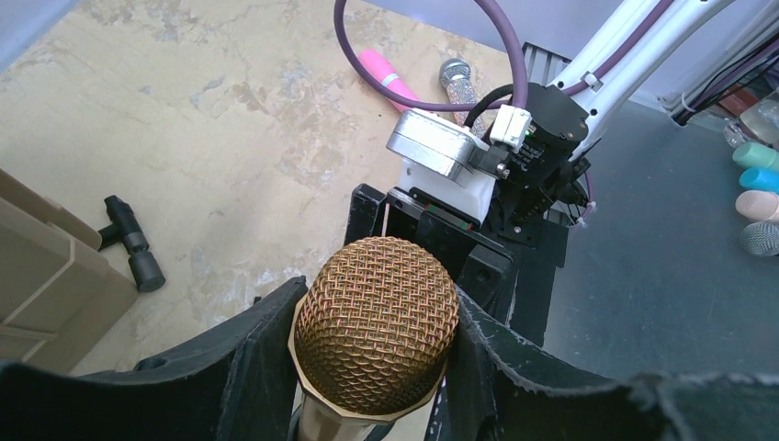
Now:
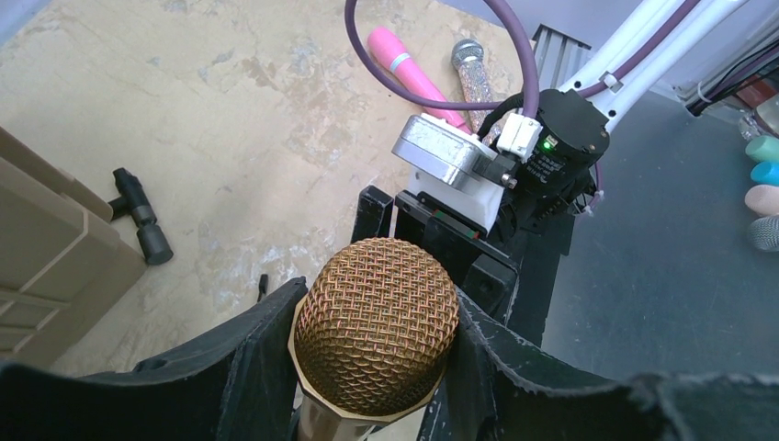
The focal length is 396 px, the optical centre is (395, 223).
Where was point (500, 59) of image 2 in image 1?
[487, 76]
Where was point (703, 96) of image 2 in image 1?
[687, 105]
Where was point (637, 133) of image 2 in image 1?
[626, 144]
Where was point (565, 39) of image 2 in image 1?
[550, 56]
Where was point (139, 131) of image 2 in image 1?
[130, 159]
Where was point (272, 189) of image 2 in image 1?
[265, 212]
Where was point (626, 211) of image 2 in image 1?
[619, 221]
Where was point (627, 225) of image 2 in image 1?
[621, 235]
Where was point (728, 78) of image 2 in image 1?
[710, 88]
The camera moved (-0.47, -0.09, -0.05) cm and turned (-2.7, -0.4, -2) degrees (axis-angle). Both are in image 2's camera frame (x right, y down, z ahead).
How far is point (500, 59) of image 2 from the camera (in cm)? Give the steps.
In image 1: (487, 76)
Lens distortion: small
Corrected for the turn = (487, 76) rotated by (2.7, 0.4, 2) degrees = (497, 58)
Shift in x = 497 - 500 = -3 px, too small to triangulate
Depth ≈ 67.1 cm
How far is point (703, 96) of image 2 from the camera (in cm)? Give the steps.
In image 1: (687, 105)
Lens distortion: small
Corrected for the turn = (687, 105) rotated by (2.7, 0.4, 2) degrees = (700, 94)
Shift in x = 700 - 703 = -3 px, too small to triangulate
Depth ≈ 66.6 cm
